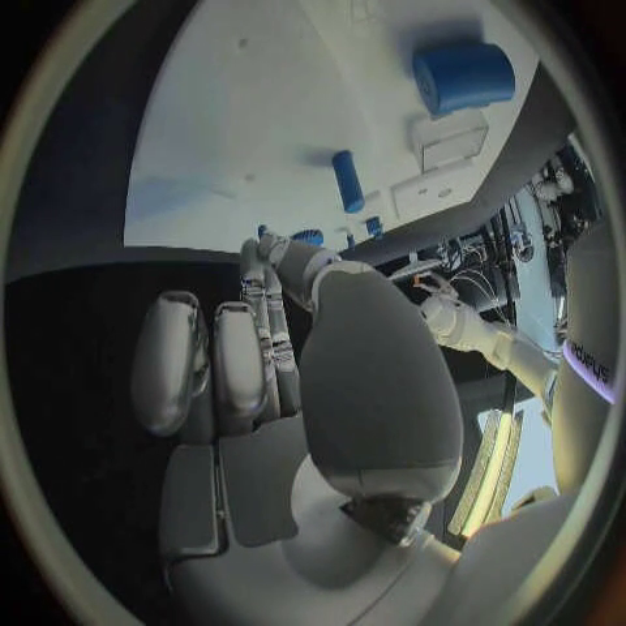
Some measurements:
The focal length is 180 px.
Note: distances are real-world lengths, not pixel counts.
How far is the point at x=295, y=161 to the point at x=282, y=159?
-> 11 millimeters
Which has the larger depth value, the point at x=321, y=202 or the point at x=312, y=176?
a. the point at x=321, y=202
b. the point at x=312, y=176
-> a. the point at x=321, y=202
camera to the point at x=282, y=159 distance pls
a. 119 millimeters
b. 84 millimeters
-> a. 119 millimeters
